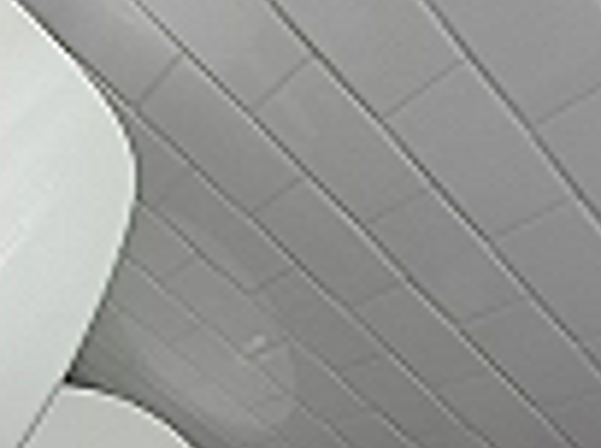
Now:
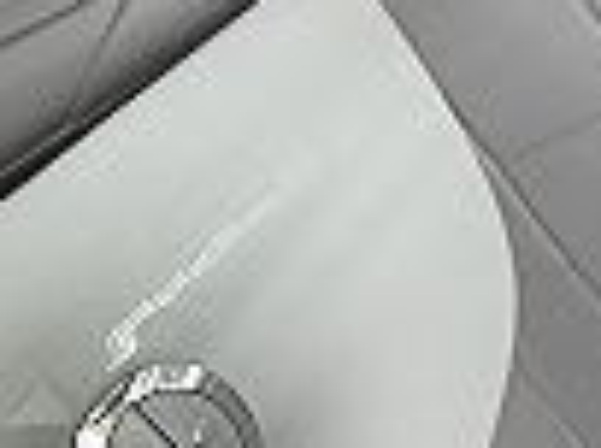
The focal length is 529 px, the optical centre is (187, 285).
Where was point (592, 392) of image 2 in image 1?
[234, 253]
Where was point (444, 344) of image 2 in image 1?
[85, 183]
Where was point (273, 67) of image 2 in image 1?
out of view
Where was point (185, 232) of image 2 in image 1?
out of view
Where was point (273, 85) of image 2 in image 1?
out of view
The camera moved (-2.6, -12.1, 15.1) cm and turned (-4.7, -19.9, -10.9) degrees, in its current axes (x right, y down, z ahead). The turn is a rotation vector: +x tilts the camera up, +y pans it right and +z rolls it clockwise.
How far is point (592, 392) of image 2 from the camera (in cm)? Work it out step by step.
In image 1: (234, 253)
Lens distortion: small
Without the rotation = (234, 253) rotated by (4.7, 19.9, 10.9) degrees = (444, 233)
Disparity in y = 233 - 392 = -159 px
Pixels from centre = 233 - 285 = -52 px
Depth = (focal length × move down - pixels from centre × move ahead) / disparity = (529 × (-12.1) - (-52) × 15.1) / (-159) = (-6400.9 - (-785.2)) / (-159) = -5615.7 / (-159) = 35.3 cm
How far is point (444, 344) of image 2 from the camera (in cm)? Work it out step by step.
In image 1: (85, 183)
Lens distortion: small
Without the rotation = (85, 183) rotated by (4.7, 19.9, 10.9) degrees = (295, 137)
Disparity in y = 137 - 344 = -207 px
Pixels from centre = 137 - 285 = -148 px
Depth = (focal length × move down - pixels from centre × move ahead) / disparity = (529 × (-12.1) - (-148) × 15.1) / (-207) = (-6400.9 - (-2234.8)) / (-207) = -4166.1 / (-207) = 20.1 cm
